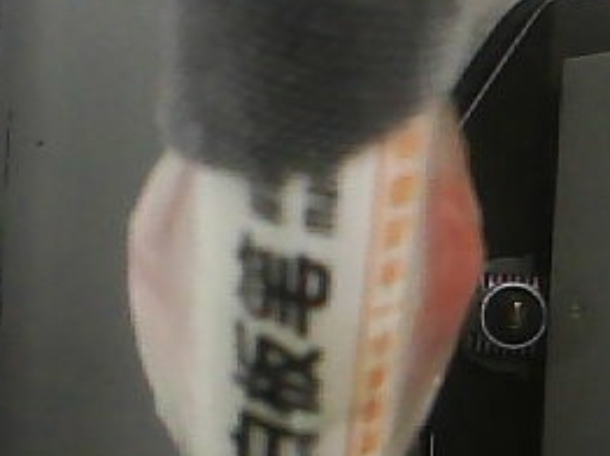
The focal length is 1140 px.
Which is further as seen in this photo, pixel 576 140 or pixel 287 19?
pixel 576 140

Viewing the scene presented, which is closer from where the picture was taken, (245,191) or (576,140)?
(245,191)

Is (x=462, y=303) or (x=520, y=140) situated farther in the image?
(x=520, y=140)

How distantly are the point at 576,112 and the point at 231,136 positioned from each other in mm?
763

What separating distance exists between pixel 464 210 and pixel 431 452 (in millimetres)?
860

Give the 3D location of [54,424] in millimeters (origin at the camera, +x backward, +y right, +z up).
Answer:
(-996, -221, -174)

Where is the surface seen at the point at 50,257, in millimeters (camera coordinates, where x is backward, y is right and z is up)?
(-1008, -226, -26)

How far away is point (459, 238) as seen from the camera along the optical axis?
3.64 inches

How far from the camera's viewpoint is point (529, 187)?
883mm

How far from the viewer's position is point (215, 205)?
0.08m

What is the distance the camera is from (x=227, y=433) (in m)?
0.09

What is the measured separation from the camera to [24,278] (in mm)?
1005

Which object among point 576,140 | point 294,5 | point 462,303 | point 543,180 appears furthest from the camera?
point 543,180

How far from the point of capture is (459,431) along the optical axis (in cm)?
90.8

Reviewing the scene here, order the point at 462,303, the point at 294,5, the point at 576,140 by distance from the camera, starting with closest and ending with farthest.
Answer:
the point at 294,5, the point at 462,303, the point at 576,140

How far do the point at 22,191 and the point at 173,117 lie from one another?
96.5 centimetres

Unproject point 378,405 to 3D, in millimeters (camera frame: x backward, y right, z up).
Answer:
(-88, 6, -14)

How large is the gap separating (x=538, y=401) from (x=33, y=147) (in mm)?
491

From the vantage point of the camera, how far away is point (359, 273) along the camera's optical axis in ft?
0.26

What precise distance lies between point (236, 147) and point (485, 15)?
983mm

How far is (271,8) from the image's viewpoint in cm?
6.9

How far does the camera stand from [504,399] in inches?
34.51
